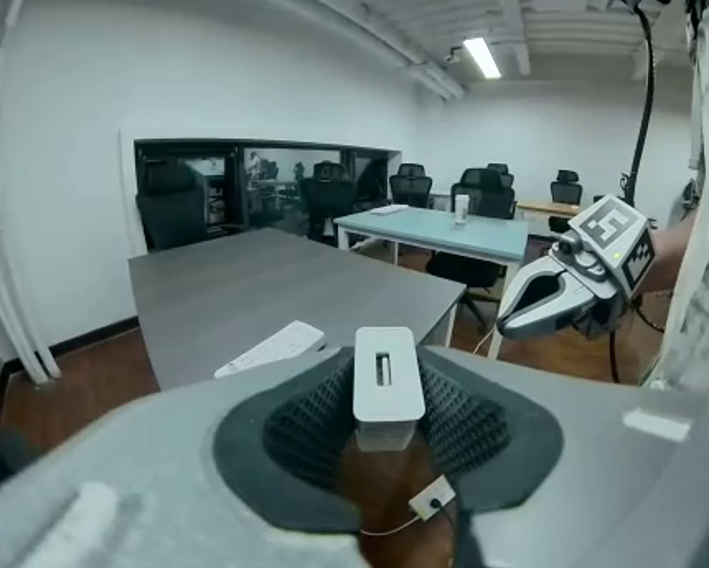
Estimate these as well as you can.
Question: How far is the strip at (269, 347) from me, looking through this camera? Give it in feet. Number only.
Answer: 1.6

Question: Could you tell me how far apart point (314, 220) and point (238, 218) really are? Give it in feet. Number only.
Answer: 2.2

Question: what's the real distance point (185, 56) to point (304, 231)
Give it in feet. Number only.
Answer: 6.2

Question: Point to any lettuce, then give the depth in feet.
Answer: no lettuce in this image

